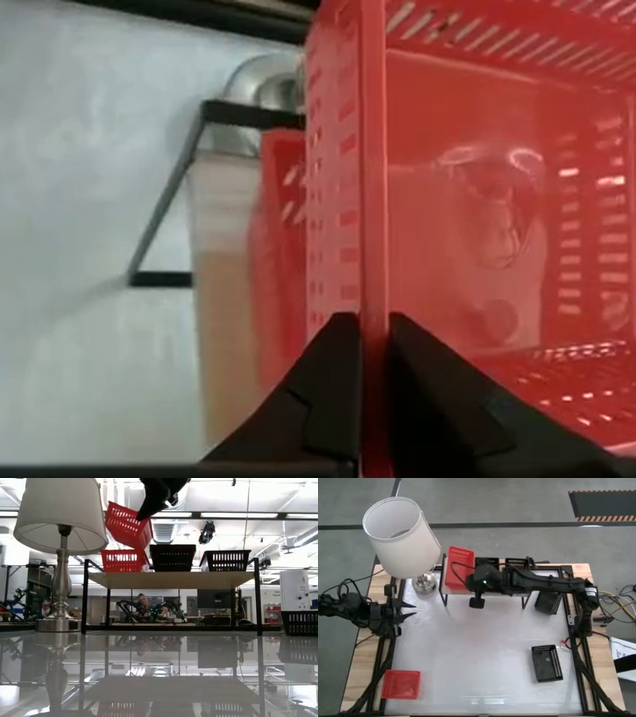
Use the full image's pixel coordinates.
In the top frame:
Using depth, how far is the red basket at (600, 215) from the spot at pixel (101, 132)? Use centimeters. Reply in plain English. Best guess: 32 centimeters.
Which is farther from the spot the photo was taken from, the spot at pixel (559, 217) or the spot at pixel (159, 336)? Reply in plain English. The spot at pixel (159, 336), it's more distant.
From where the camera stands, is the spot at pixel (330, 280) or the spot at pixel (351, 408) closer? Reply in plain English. The spot at pixel (351, 408) is closer.
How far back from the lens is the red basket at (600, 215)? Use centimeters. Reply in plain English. It's about 22 centimeters away.
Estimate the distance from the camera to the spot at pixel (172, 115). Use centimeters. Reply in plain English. The camera is 43 centimeters from the spot at pixel (172, 115).
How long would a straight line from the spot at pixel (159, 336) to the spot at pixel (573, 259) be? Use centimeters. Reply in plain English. 25 centimeters or so.
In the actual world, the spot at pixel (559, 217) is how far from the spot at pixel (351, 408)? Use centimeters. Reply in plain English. The distance is about 17 centimeters.
